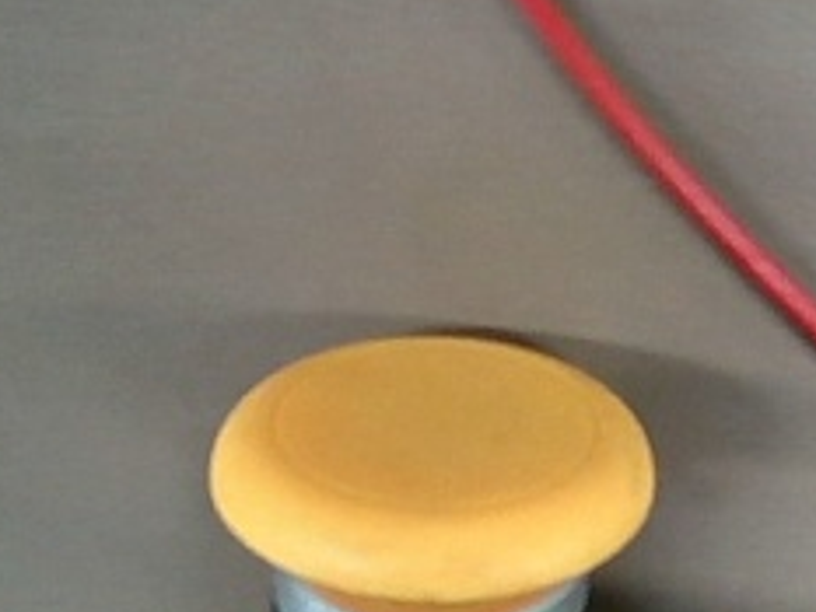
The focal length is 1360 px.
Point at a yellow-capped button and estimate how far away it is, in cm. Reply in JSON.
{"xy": [432, 477], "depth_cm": 11.9}
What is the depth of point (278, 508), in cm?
11.7
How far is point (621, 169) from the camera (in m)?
0.13
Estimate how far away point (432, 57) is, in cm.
12.9
